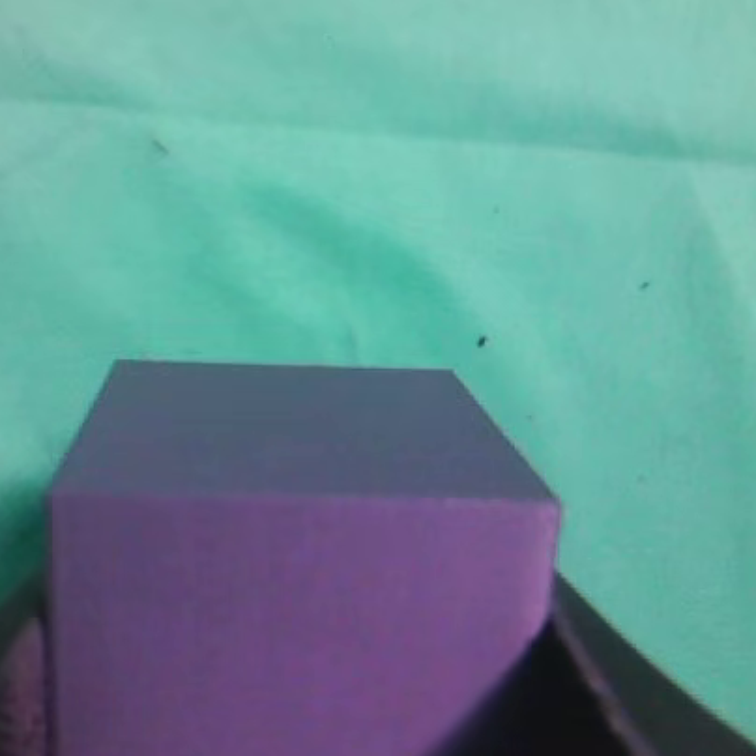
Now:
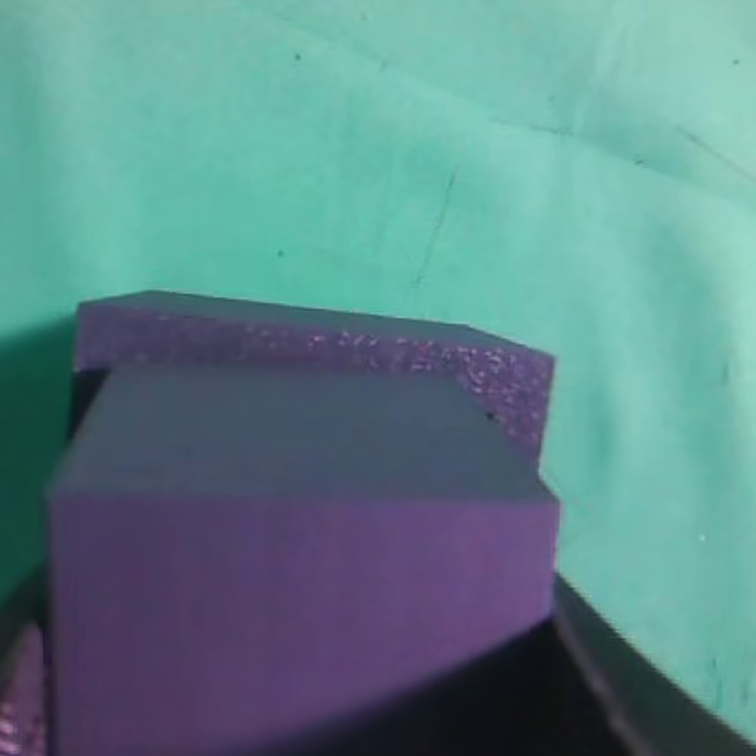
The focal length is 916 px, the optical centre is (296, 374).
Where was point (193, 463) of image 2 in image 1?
moved
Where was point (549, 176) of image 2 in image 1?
out of view
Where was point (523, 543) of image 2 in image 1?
moved
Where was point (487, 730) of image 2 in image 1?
moved
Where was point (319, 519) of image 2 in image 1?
moved
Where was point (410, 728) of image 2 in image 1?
moved
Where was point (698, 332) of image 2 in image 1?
out of view
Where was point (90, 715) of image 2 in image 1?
moved
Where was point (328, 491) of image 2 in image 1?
moved
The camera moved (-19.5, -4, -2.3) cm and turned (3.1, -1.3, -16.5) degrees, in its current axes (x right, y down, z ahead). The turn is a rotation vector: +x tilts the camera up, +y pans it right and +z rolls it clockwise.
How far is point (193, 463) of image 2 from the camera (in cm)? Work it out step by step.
In image 1: it moved, so can't triangulate
Depth by eye ~ 10.1 cm
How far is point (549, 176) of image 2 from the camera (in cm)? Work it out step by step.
In image 1: out of view, so can't triangulate
Depth by eye ~ 23.2 cm
